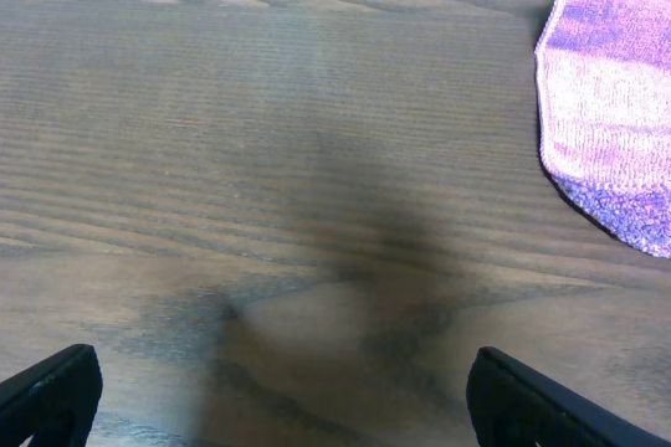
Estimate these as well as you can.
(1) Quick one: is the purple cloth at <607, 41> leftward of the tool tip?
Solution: No
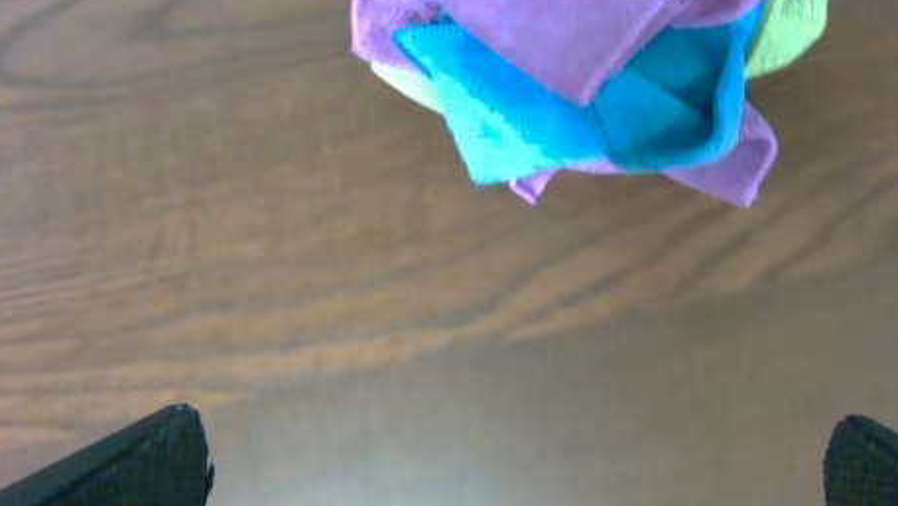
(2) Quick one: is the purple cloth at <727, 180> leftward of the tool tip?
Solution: No
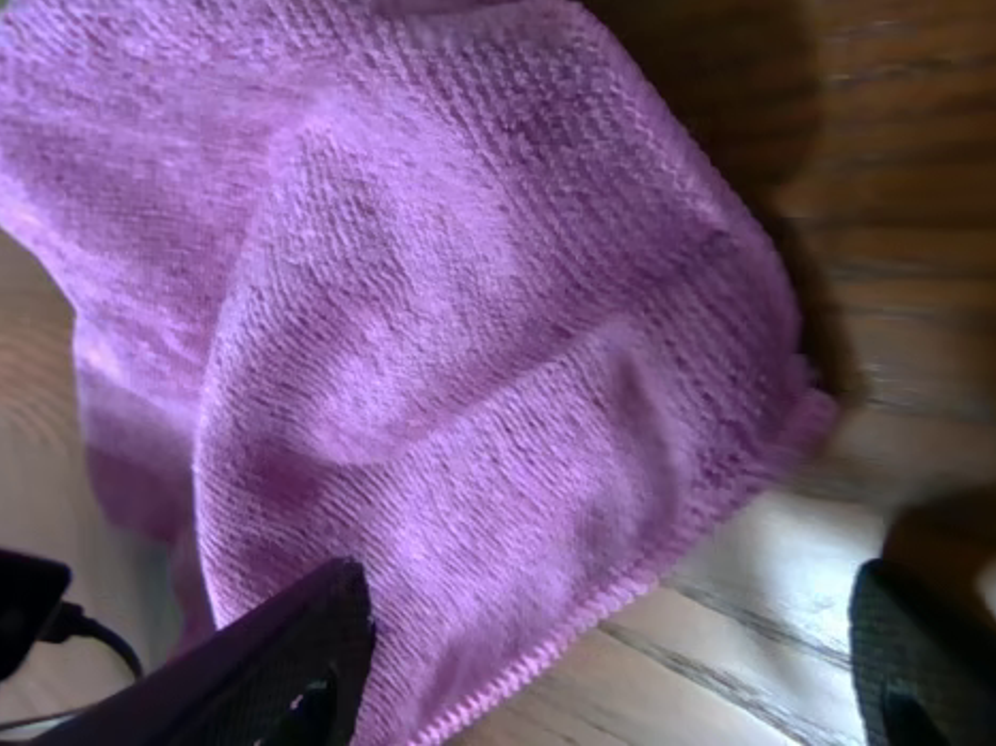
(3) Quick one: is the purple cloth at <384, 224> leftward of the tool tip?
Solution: Yes
